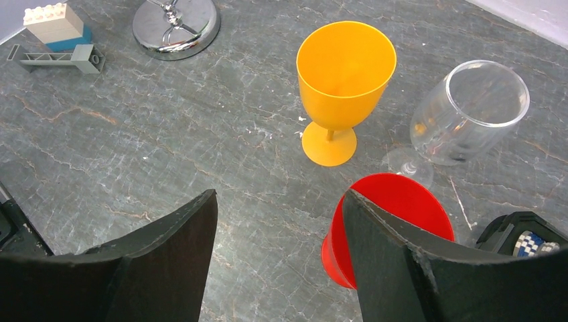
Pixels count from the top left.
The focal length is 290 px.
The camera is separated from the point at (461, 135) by 221 millimetres.
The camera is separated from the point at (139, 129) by 423 millimetres.
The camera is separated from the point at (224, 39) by 477 millimetres.
